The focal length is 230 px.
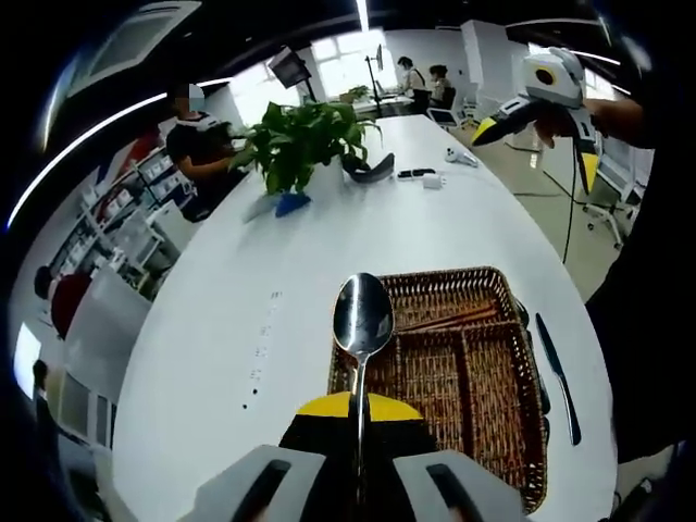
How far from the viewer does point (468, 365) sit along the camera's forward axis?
0.785 ft

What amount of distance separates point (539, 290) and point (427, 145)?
0.80 m

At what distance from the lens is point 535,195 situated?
163.8 cm

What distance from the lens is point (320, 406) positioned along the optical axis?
0.09 metres

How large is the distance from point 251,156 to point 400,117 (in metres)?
1.37

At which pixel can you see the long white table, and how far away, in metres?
(218, 326), 0.424 metres

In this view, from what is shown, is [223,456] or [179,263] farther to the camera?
[179,263]

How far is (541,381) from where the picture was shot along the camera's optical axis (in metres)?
0.22

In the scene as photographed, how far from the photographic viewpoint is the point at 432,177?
56.5 centimetres

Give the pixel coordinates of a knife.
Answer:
[555,364]

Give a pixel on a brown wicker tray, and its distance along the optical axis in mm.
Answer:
(462,375), 253 mm

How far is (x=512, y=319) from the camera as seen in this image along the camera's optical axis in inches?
10.33

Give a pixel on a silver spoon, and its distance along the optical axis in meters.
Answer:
[362,315], 0.142 meters

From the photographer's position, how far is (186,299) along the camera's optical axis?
0.52 meters

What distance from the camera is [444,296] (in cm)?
35.4

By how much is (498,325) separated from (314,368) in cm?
26.9

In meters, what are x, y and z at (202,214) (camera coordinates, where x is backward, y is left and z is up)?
(-1.140, 0.990, 0.424)

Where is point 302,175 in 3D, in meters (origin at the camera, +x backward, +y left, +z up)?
(-0.532, 0.151, 0.275)

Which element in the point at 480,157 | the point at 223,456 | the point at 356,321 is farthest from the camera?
the point at 480,157

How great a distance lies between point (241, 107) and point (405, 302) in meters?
5.93

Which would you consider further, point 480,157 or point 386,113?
point 386,113

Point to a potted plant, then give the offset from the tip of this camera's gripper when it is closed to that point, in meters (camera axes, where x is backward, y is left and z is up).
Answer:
(299, 141), offset (-0.334, 0.145, 0.386)
